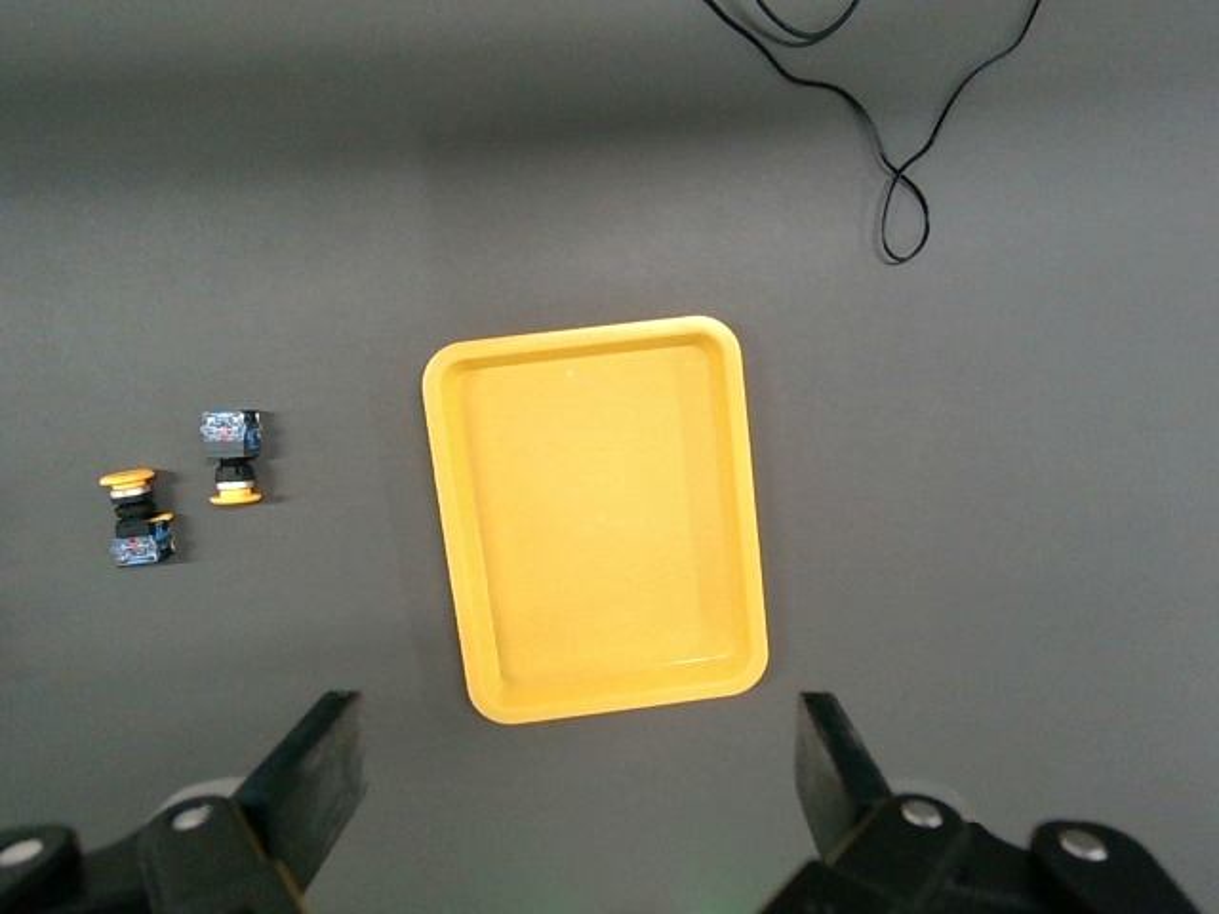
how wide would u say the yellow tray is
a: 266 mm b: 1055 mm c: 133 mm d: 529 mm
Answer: a
